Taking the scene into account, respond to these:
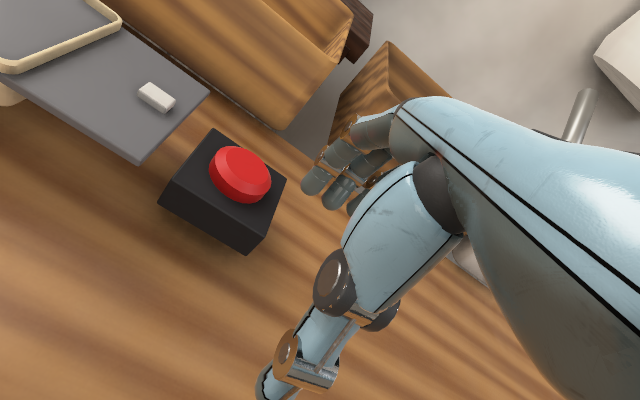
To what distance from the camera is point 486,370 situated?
50.3 cm

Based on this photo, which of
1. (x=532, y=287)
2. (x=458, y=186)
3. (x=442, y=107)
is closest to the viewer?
(x=532, y=287)

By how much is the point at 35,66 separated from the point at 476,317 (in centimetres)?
60.7

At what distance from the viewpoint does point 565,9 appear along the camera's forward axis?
1092mm

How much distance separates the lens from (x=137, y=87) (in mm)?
296

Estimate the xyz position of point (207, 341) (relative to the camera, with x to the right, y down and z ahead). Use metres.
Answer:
(-0.089, 0.111, 0.289)

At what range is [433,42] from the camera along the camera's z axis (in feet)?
3.94

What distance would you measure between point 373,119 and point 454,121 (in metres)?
0.07

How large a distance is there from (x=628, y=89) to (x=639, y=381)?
4.385ft

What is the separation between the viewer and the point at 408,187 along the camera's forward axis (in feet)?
0.35

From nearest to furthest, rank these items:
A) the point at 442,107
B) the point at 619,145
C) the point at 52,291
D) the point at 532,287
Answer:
the point at 532,287, the point at 442,107, the point at 52,291, the point at 619,145

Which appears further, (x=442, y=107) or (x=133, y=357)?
(x=133, y=357)

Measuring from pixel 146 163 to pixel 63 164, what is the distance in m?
0.07

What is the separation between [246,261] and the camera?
359mm

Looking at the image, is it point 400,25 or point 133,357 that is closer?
point 133,357

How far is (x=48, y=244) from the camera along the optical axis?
26.0 cm

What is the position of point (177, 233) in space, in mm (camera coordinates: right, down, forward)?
(-128, 30, 330)

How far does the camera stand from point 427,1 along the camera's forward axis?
1131mm

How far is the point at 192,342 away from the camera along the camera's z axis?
28.1 cm

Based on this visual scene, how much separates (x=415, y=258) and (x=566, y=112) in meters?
1.47

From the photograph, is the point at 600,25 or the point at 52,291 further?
the point at 600,25

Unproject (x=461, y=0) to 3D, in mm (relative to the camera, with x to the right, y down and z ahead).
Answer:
(431, -607, 1117)

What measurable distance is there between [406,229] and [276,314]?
0.27 metres
